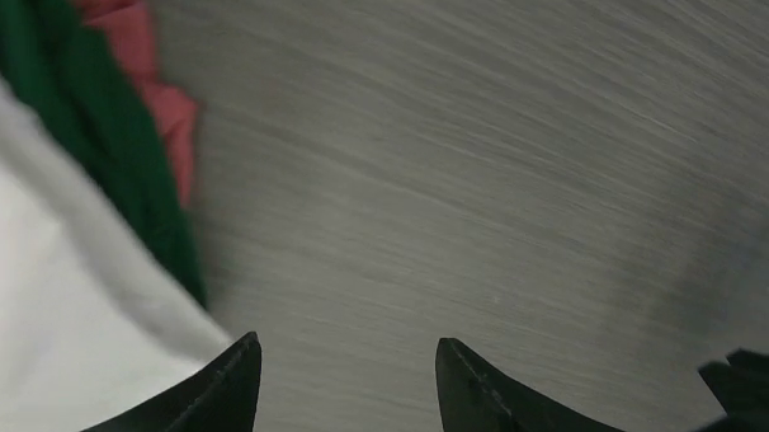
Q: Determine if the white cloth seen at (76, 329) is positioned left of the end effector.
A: Yes
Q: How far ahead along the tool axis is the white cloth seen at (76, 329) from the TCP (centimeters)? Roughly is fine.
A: 4 cm
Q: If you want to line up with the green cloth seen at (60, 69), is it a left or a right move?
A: Left
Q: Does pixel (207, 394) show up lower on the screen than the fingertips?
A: Yes
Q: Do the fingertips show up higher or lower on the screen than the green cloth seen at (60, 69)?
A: Lower
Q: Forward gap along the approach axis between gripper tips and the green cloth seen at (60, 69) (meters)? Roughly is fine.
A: 0.13 m
